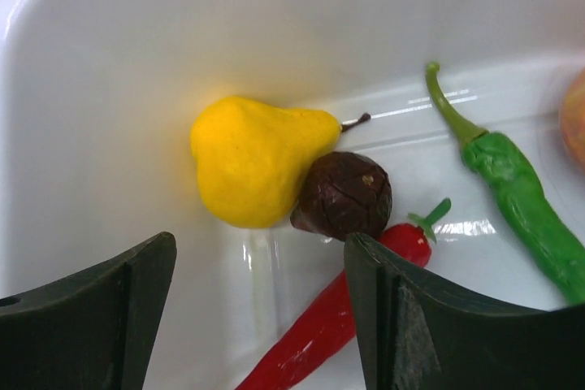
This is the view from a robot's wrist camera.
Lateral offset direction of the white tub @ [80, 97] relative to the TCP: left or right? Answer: Left!
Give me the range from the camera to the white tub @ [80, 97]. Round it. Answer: It's 6 in away.
